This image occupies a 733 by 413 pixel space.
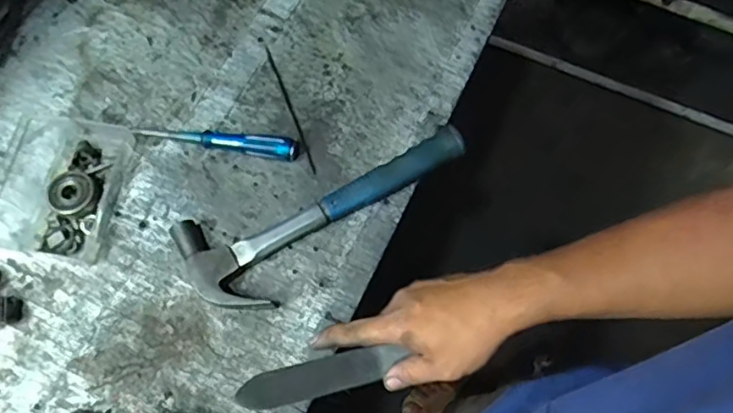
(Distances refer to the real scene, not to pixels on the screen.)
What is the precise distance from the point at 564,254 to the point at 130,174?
48.0 cm

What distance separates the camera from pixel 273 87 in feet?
2.326

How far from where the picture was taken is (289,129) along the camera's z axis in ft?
2.267

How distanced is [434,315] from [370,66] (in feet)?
1.181

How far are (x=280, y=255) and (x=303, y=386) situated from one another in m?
0.166

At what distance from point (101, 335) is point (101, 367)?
0.033 metres

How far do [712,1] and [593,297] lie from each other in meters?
1.168

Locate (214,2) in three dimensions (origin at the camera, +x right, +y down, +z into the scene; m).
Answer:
(-0.196, -0.263, 0.752)

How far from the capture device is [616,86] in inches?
66.44

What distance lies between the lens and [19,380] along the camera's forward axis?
0.597 metres

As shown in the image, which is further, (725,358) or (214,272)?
(214,272)

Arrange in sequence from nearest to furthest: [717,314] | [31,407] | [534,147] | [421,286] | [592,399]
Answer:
1. [592,399]
2. [717,314]
3. [421,286]
4. [31,407]
5. [534,147]

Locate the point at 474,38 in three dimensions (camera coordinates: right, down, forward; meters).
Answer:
(0.137, -0.214, 0.742)

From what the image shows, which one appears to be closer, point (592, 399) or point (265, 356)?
point (592, 399)

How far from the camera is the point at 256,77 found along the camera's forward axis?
0.715m

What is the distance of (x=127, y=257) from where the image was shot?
0.638 m

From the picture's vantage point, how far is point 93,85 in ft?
2.322

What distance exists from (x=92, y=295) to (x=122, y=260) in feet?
0.154

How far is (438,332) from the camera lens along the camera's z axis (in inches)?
18.81

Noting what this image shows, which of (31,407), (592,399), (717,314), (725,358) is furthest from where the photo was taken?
(31,407)

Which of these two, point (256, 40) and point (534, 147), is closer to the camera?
point (256, 40)

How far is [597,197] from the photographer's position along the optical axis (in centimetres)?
183.9

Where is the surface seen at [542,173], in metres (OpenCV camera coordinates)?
(0.552, -0.105, 1.833)
